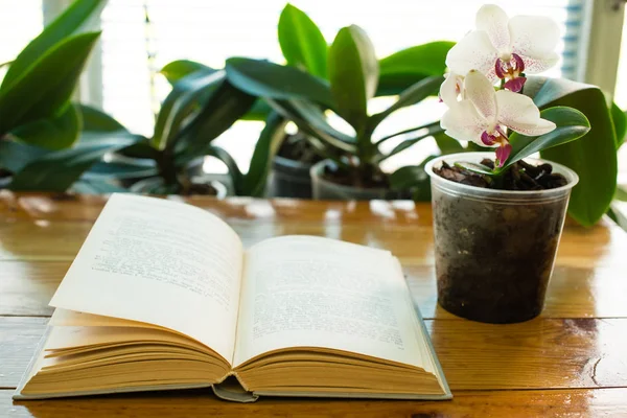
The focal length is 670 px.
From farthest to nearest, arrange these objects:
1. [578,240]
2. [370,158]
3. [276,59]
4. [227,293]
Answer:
[276,59] → [370,158] → [578,240] → [227,293]

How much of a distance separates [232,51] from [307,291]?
3.98 feet

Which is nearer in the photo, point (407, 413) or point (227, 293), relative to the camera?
point (407, 413)

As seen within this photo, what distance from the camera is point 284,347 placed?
62 cm

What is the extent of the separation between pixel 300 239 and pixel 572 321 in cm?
34

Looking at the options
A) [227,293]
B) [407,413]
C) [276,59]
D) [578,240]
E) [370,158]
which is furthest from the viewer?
[276,59]

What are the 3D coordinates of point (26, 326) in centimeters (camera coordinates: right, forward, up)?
(-31, 73, -13)

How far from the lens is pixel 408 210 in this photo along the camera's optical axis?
1153 millimetres

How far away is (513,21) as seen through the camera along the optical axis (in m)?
0.65

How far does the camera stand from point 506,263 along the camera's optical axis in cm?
73

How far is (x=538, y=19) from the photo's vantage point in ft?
2.12

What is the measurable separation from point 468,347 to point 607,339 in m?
0.16

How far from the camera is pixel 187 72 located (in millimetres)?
1399

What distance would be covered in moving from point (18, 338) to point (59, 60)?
0.56 meters

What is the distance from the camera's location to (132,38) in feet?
5.95

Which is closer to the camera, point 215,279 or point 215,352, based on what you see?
point 215,352

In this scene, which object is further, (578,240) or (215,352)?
(578,240)

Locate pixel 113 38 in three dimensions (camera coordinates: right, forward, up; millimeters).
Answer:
(-540, 1811, 461)

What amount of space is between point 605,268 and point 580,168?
0.17 m

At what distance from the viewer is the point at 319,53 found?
52.8 inches

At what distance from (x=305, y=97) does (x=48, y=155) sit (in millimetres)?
484

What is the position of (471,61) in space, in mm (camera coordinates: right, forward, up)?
(157, 665, 146)

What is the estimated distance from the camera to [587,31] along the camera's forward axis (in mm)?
1791
